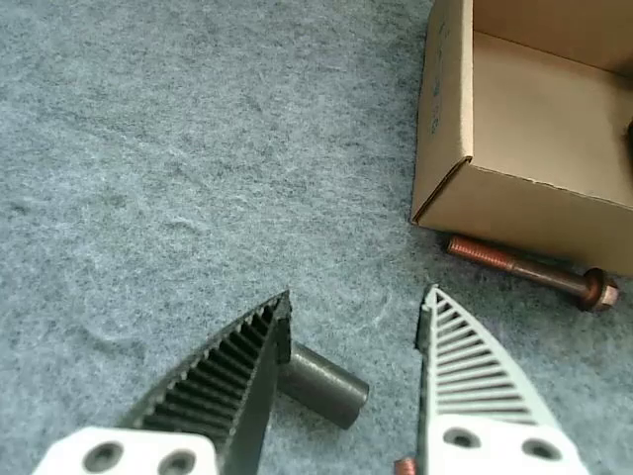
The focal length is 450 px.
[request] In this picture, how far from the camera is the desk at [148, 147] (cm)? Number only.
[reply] 20.3
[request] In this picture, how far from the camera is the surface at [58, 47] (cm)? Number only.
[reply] 22.1
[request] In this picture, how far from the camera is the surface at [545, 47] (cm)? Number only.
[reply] 27.8
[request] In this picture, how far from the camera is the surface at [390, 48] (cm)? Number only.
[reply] 26.1
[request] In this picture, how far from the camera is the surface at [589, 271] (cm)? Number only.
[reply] 20.2
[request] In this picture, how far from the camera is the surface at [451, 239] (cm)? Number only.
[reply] 20.1
